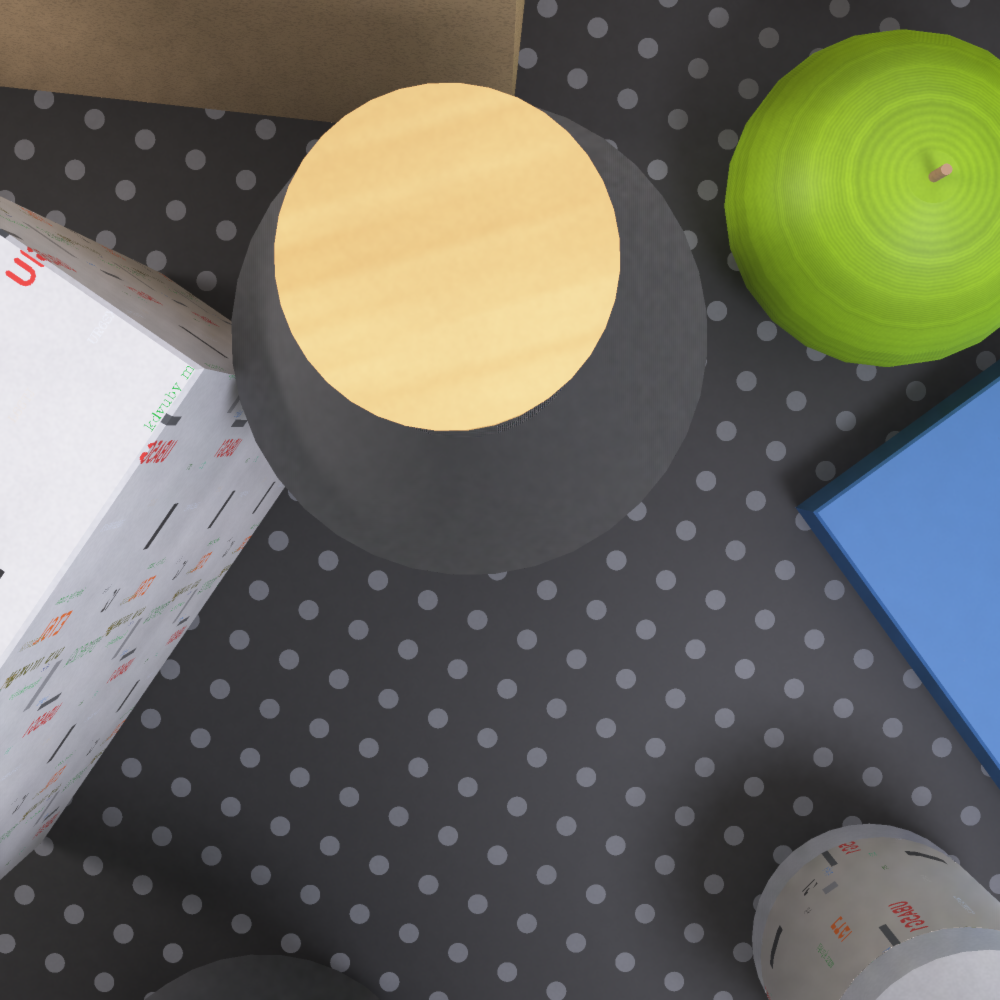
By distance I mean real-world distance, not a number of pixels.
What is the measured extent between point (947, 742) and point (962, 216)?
15.7cm

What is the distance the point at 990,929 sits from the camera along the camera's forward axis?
0.350 m

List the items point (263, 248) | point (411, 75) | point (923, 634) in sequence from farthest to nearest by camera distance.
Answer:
1. point (923, 634)
2. point (411, 75)
3. point (263, 248)

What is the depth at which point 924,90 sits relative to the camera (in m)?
0.362

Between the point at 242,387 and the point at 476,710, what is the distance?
0.689 ft

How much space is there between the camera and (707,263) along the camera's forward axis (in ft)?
1.431

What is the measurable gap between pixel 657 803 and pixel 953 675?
0.292ft

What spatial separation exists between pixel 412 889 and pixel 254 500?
0.127 m

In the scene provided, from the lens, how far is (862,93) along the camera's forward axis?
1.198 ft

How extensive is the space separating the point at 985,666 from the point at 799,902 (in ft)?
0.259

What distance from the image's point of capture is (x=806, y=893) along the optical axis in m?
0.411

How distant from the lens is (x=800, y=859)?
1.424 feet

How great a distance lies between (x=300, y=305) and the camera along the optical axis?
13.7 cm

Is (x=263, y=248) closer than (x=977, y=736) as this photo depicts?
Yes

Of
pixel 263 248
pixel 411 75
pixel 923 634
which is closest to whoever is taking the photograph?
pixel 263 248

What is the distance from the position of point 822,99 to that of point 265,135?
154 mm

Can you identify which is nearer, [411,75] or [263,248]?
[263,248]

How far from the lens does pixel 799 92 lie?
376mm

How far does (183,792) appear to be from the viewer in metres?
0.442

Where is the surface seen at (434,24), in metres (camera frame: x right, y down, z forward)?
(-0.013, -0.095, 0.317)

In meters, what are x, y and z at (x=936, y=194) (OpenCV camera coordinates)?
(0.099, -0.070, 0.360)

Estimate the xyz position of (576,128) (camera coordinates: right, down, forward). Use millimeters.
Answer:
(12, -58, 247)

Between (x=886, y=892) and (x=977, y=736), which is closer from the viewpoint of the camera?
(x=886, y=892)
